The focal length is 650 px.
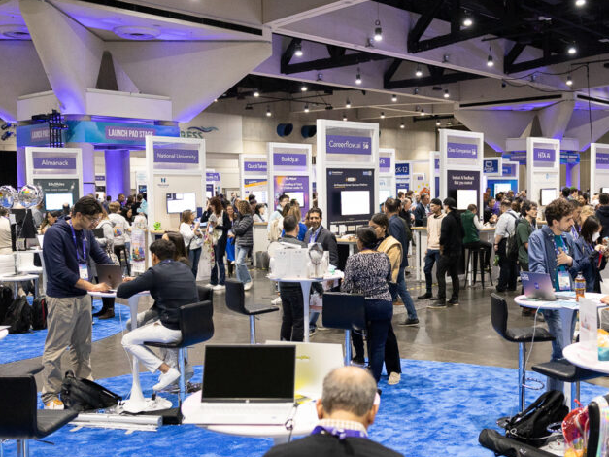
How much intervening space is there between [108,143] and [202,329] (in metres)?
7.87

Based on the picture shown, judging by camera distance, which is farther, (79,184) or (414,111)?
(414,111)

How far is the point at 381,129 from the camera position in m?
27.9

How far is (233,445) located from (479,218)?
787 centimetres

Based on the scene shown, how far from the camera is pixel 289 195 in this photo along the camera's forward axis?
1314 centimetres

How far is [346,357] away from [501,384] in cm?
134

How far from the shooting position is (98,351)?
23.3 ft

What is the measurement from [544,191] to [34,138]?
10.5 metres

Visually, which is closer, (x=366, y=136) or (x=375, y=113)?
(x=366, y=136)

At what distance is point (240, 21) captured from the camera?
11.5 meters

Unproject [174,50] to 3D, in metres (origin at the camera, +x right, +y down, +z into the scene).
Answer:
(-2.52, -3.49, 13.08)

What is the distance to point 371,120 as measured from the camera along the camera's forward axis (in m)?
25.4

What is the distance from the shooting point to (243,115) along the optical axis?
2485cm

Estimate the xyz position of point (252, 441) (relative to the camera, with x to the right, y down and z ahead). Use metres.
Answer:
(-0.34, 1.43, 4.45)

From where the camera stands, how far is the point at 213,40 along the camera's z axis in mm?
12637

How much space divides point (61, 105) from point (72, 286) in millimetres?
7680

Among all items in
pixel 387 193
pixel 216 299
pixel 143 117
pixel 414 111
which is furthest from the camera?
pixel 414 111

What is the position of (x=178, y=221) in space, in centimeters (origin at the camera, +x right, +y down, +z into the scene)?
(-213, -13, 1143)

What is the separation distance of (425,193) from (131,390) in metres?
8.49

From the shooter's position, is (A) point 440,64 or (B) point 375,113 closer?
(A) point 440,64

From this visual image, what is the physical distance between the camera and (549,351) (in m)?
6.25

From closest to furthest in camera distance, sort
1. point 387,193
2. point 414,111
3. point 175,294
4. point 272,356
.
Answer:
1. point 272,356
2. point 175,294
3. point 387,193
4. point 414,111

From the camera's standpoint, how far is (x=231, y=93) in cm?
2196
